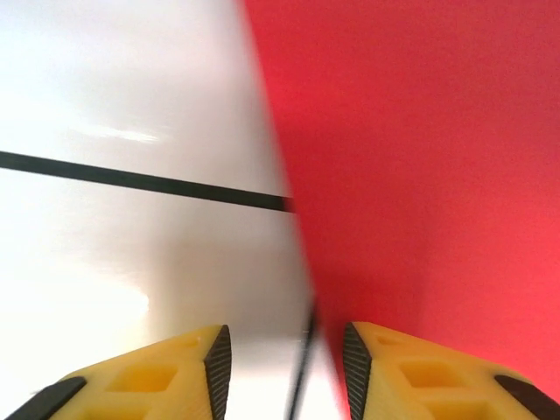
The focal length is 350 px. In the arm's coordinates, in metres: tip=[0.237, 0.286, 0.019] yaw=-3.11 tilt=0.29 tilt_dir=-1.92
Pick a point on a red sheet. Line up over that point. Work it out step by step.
Red sheet: pixel (416, 108)
Spot straight below the gripper: (283, 323)
Error right in the picture ~ 0.036 m
Error up in the picture ~ 0.061 m
Picture right, in the arm's axes = (cos(yaw), sin(yaw)) = (cos(-3.11), sin(-3.11)) = (-1.000, -0.032)
Picture up, in the arm's axes = (-sin(yaw), cos(yaw)) = (0.032, -1.000)
Move = error right * picture right + error up * picture up = 0.036 * (-1.000, -0.032) + 0.061 * (0.032, -1.000) = (-0.034, -0.062) m
Target = tip + move = (0.237, 0.286) + (-0.034, -0.062) = (0.203, 0.224) m
Distance to move = sqrt((-0.034)**2 + (-0.062)**2) = 0.071 m
Lined up already (within 0.02 m)? 0.071 >= 0.02, so no
